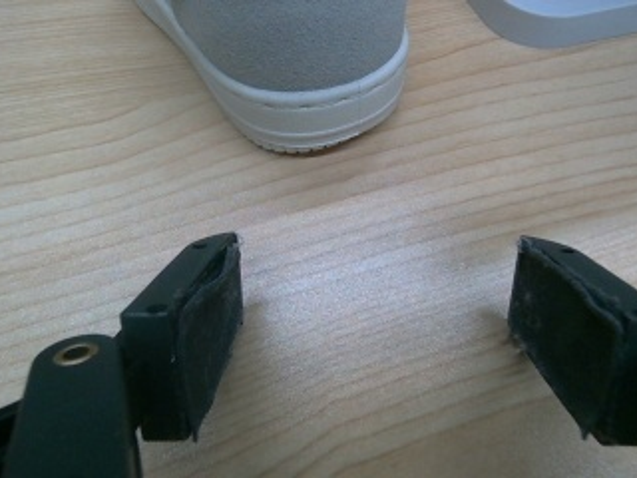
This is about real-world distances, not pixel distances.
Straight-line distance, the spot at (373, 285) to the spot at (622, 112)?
105 mm
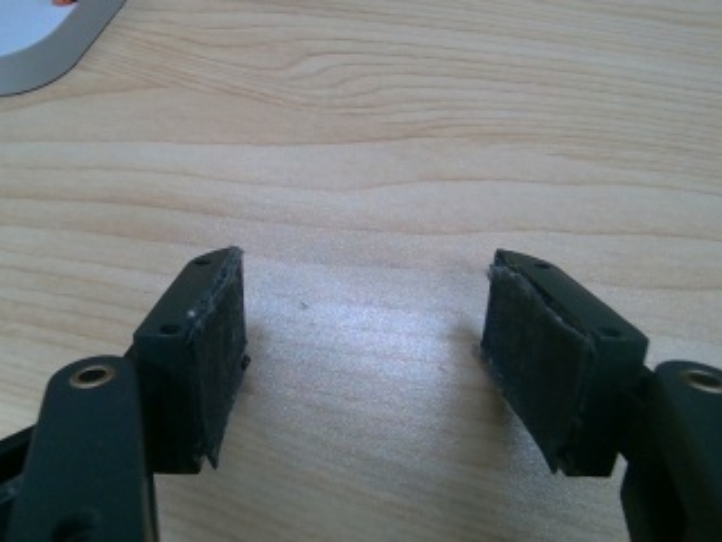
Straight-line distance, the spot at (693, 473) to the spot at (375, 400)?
59 mm
